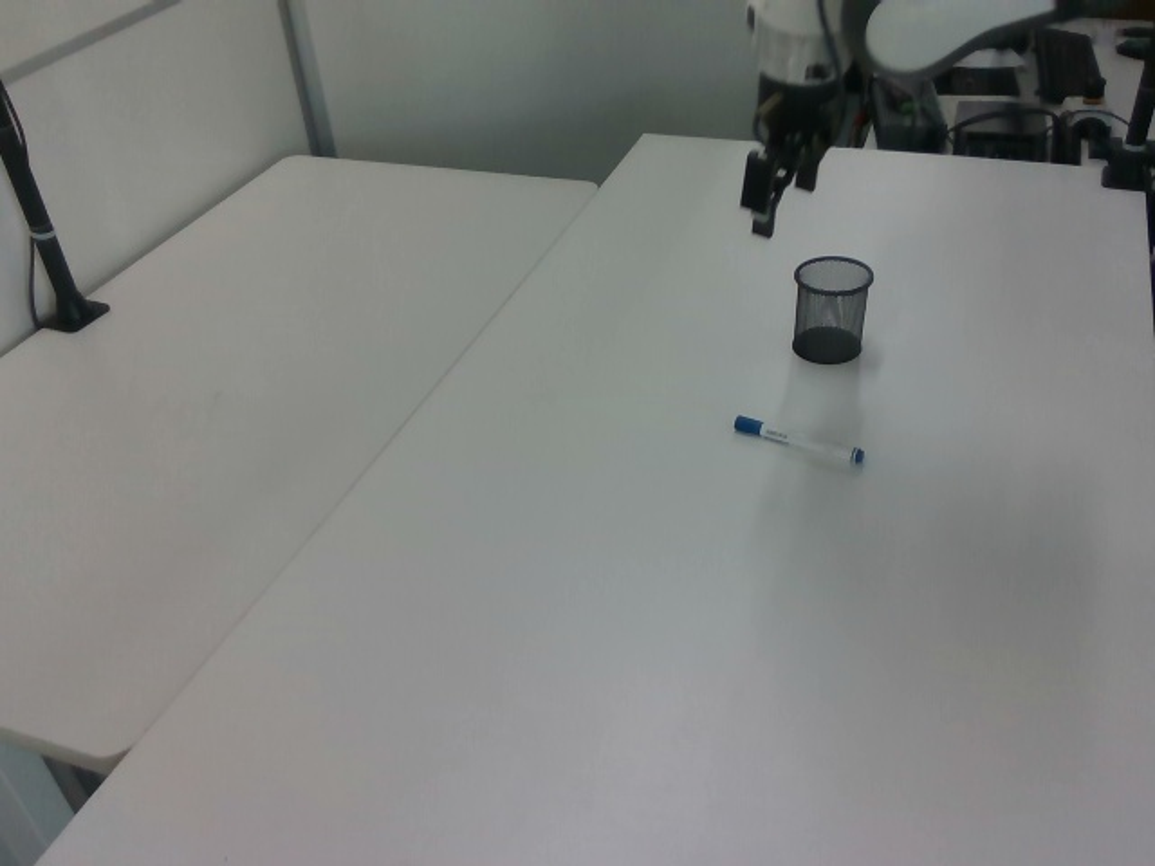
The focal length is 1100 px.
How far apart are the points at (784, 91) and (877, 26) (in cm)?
17.6
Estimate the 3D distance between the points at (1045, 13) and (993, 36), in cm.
3.8
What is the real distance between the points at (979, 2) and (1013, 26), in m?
0.034
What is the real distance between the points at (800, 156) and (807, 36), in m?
0.130
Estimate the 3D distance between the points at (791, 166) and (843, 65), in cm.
10.9
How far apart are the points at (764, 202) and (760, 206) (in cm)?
0.6
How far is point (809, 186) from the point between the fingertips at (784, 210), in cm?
4.4
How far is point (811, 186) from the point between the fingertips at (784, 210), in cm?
4.5
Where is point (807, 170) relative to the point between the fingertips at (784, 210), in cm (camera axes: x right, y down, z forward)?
2.5, -4.2, 0.6
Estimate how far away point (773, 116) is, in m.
1.016
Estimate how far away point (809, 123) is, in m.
1.009
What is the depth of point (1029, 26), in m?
0.817
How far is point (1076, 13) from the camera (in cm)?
80.6
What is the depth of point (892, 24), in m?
0.823
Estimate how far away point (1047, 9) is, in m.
0.805
